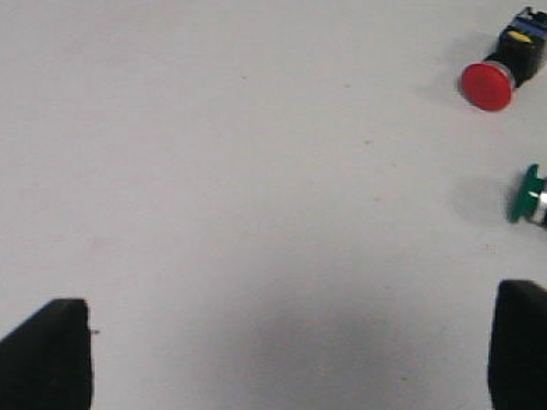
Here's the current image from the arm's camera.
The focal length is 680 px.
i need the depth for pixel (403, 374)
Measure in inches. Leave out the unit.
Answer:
14.2
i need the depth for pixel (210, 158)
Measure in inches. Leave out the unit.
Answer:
17.9
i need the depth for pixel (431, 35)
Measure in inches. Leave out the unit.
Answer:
19.5
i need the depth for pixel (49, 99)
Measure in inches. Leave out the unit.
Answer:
19.9
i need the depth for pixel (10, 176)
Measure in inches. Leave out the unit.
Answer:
18.6
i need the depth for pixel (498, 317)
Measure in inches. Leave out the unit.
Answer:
4.2
